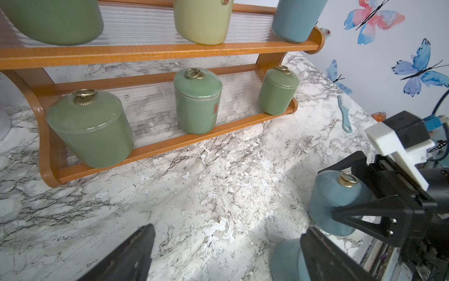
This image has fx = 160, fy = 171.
Q1. Please say whether the sage green canister near (x=86, y=117) lies to the right of the robot's hand. Reply YES or NO.
A1. NO

Q2. Tell me how to nudge the arm so it's aiming right at the blue jar near (x=297, y=15).
A2. 4.5 inches to the right, then 5.8 inches up

Q3. Ignoring left-right and up-down, how far ahead of the fingers along the tool axis is the blue jar near (x=297, y=15)?
A3. 10.0 inches

Q4. How far does the hand have to reach forward to get level with the sage green canister near (x=86, y=117)?
A4. 4.4 inches

